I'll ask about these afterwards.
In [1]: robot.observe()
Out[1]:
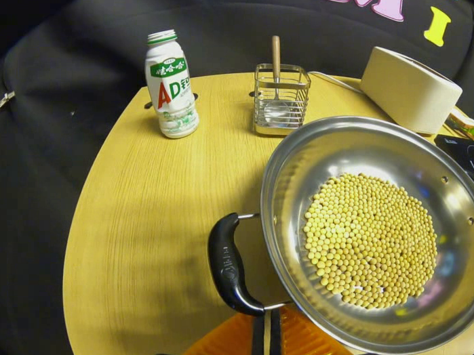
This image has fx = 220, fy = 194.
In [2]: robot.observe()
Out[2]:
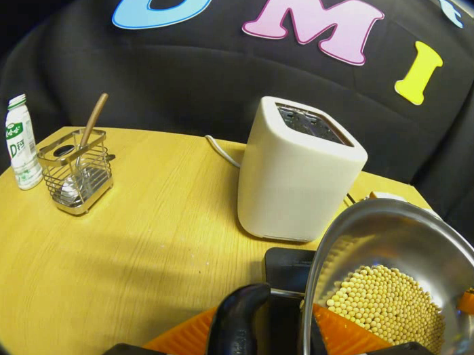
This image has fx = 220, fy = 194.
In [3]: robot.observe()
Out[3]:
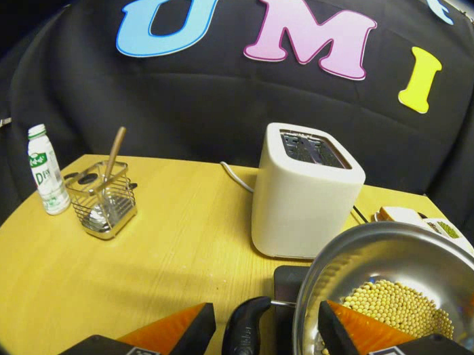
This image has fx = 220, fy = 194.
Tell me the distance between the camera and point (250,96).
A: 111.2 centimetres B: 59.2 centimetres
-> B: 59.2 centimetres
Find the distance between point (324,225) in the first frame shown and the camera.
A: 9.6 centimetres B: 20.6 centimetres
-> B: 20.6 centimetres
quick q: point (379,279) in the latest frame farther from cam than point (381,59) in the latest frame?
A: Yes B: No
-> B: No
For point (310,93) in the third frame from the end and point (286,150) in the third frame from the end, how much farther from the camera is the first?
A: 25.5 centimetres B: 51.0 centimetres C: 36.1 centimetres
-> A: 25.5 centimetres
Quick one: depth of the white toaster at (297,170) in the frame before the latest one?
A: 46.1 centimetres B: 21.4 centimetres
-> B: 21.4 centimetres
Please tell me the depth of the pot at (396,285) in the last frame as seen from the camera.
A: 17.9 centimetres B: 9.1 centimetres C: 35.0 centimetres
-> A: 17.9 centimetres
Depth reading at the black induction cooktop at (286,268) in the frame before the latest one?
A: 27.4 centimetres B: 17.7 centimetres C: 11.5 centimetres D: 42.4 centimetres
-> B: 17.7 centimetres
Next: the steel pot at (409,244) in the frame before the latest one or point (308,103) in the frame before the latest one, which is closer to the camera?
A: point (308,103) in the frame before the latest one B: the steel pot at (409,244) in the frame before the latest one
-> B: the steel pot at (409,244) in the frame before the latest one
